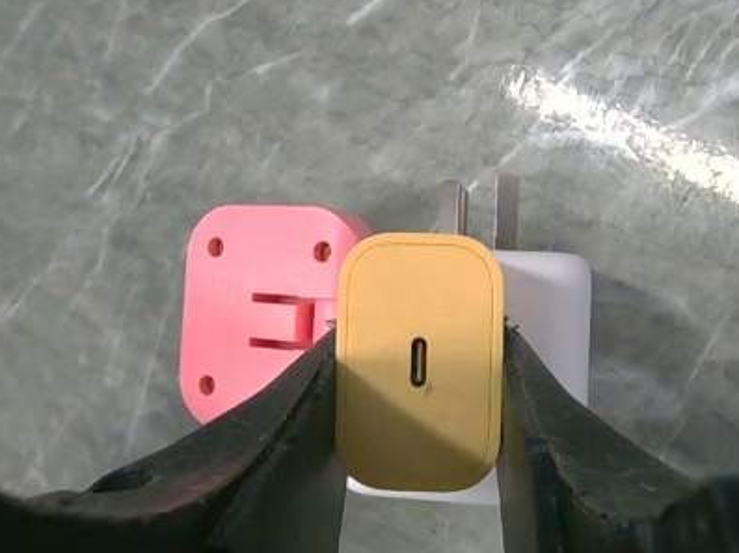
If the pink plug at <263, 263> is ranked as less distant from the camera than the yellow plug at <421, 304>, is that ranking correct or wrong?
=> Wrong.
Suppose the picture is mirrored top-to-bottom. Is the yellow plug at <421, 304> then to the left or right of the pink plug at <263, 263>?
=> Right.
If the camera focused exactly on the yellow plug at <421, 304>, would the pink plug at <263, 263> be blurred because it lies in front of the focus or behind the focus?
=> Behind the focus.
If sunlight bounced off a mirror at the pink plug at <263, 263> and landed on the yellow plug at <421, 304>, which way in the frame would the reflected light travel, right or left?
=> Right.
